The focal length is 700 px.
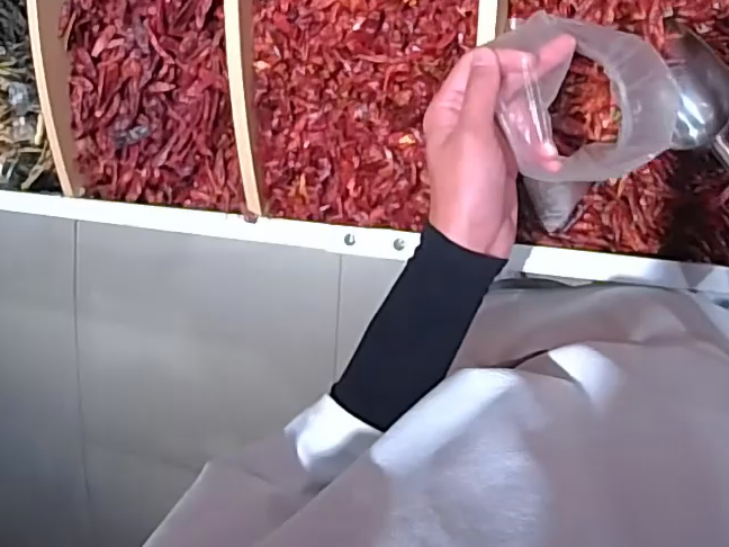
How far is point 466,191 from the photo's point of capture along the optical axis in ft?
1.25

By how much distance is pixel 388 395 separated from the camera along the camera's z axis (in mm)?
423

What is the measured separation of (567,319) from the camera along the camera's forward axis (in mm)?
553

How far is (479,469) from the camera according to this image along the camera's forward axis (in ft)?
1.06

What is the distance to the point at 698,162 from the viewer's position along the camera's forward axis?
572mm

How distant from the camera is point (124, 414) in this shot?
1.92m

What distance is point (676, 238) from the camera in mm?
608

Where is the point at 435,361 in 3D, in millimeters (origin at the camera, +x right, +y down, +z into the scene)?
(43, 54, 421)

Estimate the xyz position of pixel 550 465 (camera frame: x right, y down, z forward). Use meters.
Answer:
(0.086, 0.093, 0.314)

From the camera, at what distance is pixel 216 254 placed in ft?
5.69

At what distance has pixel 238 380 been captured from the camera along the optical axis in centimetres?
174.8

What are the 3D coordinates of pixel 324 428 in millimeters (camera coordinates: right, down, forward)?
(-28, 100, 442)
